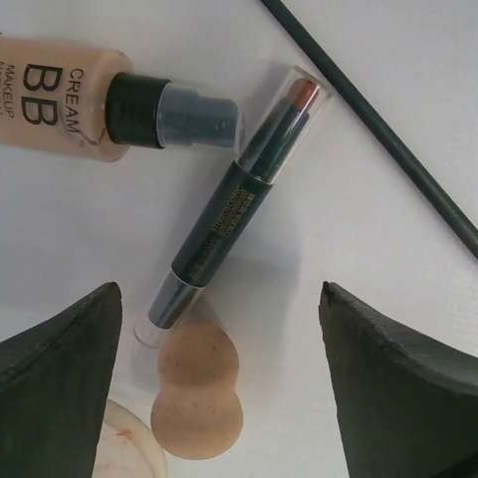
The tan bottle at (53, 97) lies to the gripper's left.
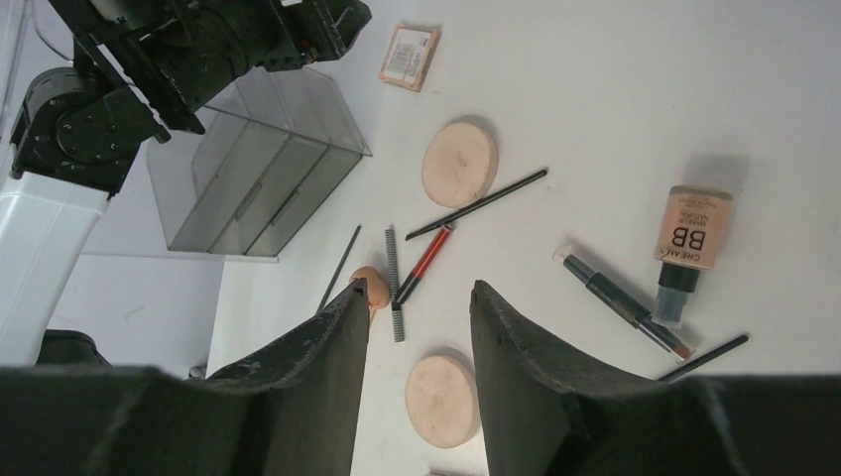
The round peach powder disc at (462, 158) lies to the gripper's right.
